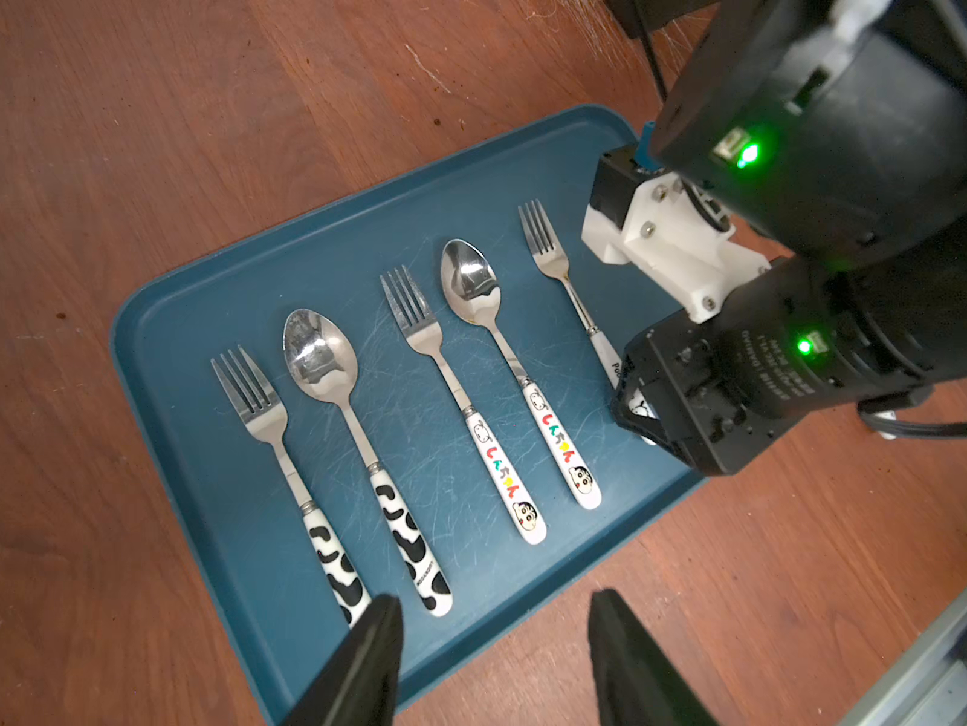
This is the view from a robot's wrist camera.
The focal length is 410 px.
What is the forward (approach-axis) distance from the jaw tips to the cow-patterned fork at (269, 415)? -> It's 13.8 cm.
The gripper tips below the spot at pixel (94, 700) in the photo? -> No.
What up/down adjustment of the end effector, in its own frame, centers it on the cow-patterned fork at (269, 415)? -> It's 4.3 cm down in the gripper's frame.
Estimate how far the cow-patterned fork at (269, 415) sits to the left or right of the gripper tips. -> Something like 13.6 cm to the left.
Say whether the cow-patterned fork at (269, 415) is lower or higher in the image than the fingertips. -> In the image, the cow-patterned fork at (269, 415) appears higher than the fingertips.
